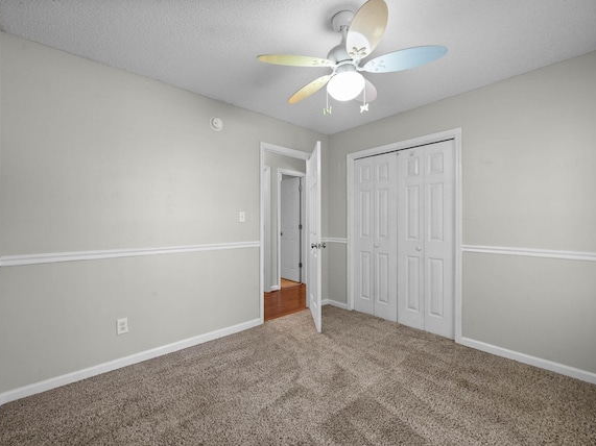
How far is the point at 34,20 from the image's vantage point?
1668 mm

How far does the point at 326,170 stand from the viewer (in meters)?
3.96

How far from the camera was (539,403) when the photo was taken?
181 centimetres

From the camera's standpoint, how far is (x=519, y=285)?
237cm

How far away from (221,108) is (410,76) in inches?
70.7

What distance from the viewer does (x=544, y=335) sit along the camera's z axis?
2240 millimetres

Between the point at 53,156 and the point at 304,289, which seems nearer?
the point at 53,156

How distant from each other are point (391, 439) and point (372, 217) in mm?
2344

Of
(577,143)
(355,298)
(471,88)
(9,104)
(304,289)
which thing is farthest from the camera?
(304,289)

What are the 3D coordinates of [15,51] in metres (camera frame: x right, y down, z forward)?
(-1.87, -1.14, 1.80)

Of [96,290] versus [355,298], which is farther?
[355,298]

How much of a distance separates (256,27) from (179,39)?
558 mm

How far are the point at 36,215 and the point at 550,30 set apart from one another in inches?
142

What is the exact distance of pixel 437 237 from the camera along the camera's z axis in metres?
2.87

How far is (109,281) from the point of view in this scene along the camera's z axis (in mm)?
2146

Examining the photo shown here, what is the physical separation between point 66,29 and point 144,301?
6.60 feet

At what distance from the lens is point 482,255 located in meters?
2.57

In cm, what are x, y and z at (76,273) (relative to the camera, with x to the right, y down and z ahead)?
(-163, 37, 200)

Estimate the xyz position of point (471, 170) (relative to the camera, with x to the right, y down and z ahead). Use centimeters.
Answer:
(163, -50, 263)

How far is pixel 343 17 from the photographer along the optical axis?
162 centimetres

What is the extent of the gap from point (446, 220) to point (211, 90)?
2.61 m

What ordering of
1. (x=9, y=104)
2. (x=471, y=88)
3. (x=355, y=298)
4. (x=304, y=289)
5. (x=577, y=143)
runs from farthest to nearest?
(x=304, y=289)
(x=355, y=298)
(x=471, y=88)
(x=577, y=143)
(x=9, y=104)

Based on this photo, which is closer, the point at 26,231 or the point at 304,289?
the point at 26,231
